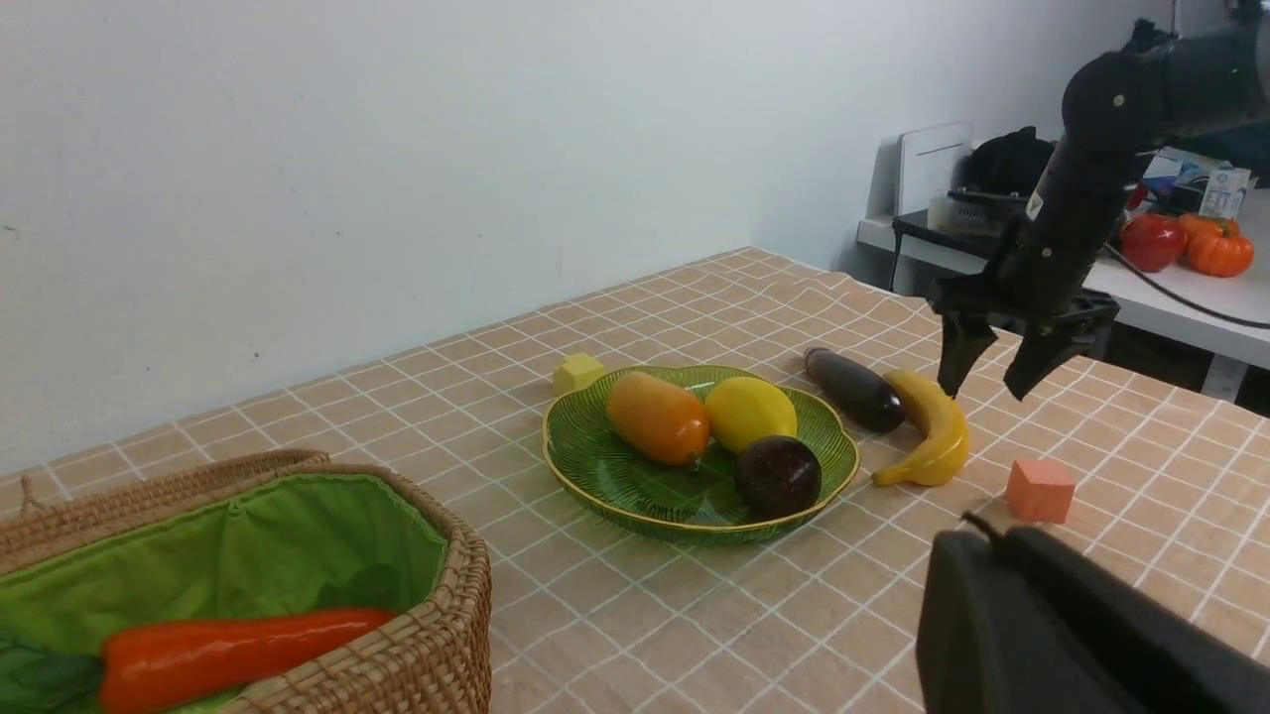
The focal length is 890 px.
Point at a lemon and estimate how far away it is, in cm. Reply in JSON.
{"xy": [751, 413], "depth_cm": 70.0}
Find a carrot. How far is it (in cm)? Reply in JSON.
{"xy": [179, 660], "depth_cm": 41.9}
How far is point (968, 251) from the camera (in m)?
1.35
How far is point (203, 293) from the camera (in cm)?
74.5
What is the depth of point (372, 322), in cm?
87.5
